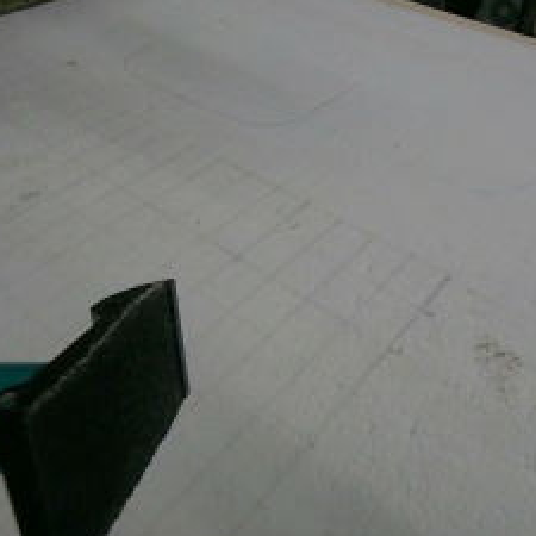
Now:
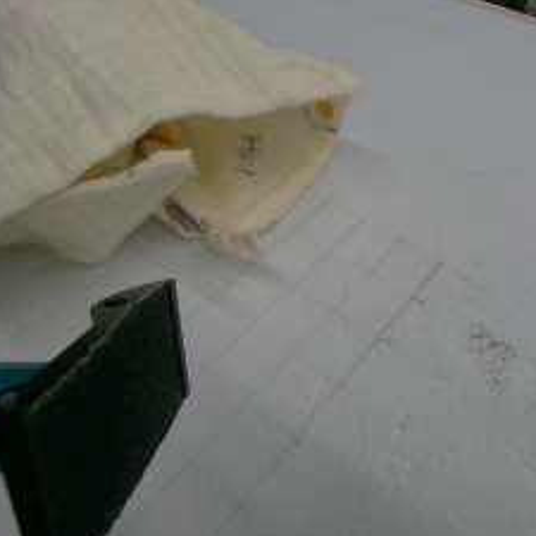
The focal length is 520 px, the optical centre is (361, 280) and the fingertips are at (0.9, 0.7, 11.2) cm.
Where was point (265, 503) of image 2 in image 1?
[282, 502]
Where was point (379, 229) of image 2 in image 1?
[390, 245]
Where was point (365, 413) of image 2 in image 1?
[376, 418]
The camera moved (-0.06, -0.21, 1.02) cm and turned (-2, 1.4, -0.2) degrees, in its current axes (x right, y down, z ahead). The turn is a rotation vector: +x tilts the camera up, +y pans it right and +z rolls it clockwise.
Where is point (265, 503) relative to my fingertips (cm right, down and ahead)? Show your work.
In image 1: (282, 502)
Lens distortion: small
With the camera's turn undone = (282, 502) rotated by (2, -1.4, 0.2) degrees = (269, 481)
Shift in y = 481 − 503 = -22 px
Pixels from centre = 481 − 280 = 201 px
Depth = (focal length × move down − pixels from centre × move ahead) / shift = (520 × (-0.21) − 201 × 1.02) / (-22) = (-109.2 − 205.02) / (-22) = -314.22 / (-22) = 14.3 cm
Right of the camera = (x − centre x) × depth / focal length = (265 − 361) × 14.3 / 520 = -2.6 cm
Down from the camera = (y − centre y) × depth / focal length = (503 − 280) × 14.3 / 520 = 6.1 cm
Offset = (right, down, depth) − fingertips = (-2.6, 6.1, 14.3) − (0.9, 0.7, 11.2) = (-3.5, 5.4, 3.1) cm
Between the fingers? no
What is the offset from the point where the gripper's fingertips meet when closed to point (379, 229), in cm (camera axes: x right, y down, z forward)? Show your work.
In image 1: (390, 245)
Lens distortion: small
With the camera's turn undone = (390, 245) rotated by (2, -1.4, 0.2) degrees = (377, 227)
Shift in x = 377 − 379 = -2 px, too small to triangulate
Estimated depth ≈ 22.3 cm
Right of the camera = (x − centre x) × depth / focal length = (379 − 361) × 22.3 / 520 = 0.8 cm
Down from the camera = (y − centre y) × depth / focal length = (229 − 280) × 22.3 / 520 = -2.2 cm
Offset = (right, down, depth) − fingertips = (0.8, -2.2, 22.3) − (0.9, 0.7, 11.2) = (-0.1, -2.9, 11.1) cm
Between the fingers? no
